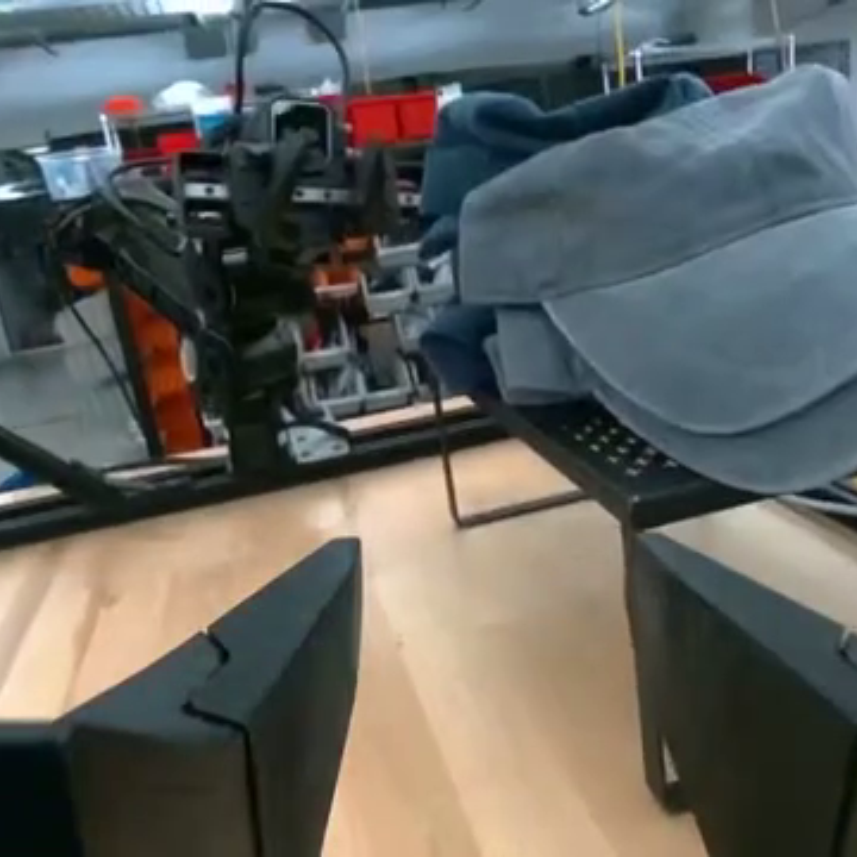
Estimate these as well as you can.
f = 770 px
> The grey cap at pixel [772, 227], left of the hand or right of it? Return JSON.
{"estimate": "right"}
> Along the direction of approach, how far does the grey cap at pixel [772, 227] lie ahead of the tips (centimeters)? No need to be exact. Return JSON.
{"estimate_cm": 20}
